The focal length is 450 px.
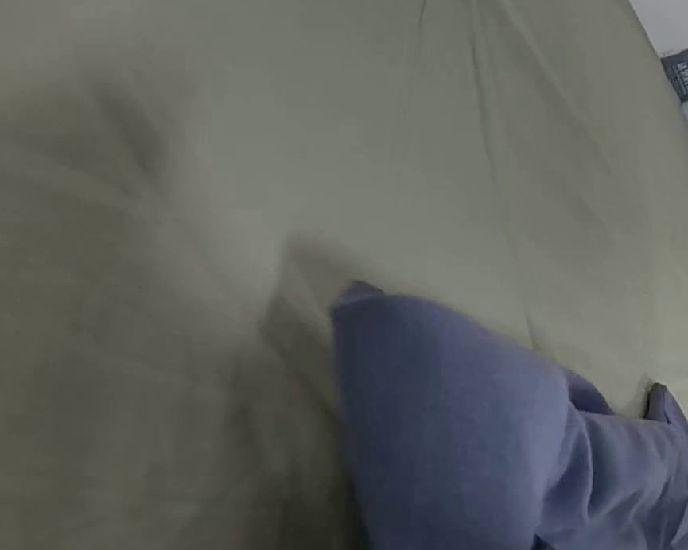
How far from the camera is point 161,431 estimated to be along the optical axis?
0.286 feet

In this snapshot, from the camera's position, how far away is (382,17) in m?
0.153

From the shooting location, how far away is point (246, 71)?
0.377 ft

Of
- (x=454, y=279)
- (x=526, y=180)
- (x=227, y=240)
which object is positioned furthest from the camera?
(x=526, y=180)

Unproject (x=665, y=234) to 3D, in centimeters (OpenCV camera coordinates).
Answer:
(32.7, -5.1, 38.6)

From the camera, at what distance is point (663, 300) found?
33.1cm

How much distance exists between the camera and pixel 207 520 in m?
0.088

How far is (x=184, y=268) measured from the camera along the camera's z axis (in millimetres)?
98

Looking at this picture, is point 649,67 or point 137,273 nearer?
point 137,273

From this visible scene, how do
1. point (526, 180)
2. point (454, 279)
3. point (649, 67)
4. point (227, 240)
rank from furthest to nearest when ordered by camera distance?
point (649, 67) > point (526, 180) > point (454, 279) > point (227, 240)

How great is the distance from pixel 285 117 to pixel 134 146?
0.043 metres

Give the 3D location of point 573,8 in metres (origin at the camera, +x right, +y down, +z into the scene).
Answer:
(0.191, -0.255, 0.336)

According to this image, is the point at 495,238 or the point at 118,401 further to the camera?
the point at 495,238

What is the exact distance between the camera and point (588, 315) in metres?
0.218

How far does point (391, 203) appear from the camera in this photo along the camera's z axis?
14.0cm

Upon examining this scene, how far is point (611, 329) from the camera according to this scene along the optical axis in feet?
0.776

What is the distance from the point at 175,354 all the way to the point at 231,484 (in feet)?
0.101

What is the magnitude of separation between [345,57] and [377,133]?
0.028m

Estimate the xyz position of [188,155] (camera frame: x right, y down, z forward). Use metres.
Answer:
(-0.037, -0.028, 0.102)

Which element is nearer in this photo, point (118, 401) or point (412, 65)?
point (118, 401)

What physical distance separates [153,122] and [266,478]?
8.5cm

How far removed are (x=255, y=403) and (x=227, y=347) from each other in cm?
1.4

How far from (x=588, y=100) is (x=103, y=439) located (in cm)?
36.0
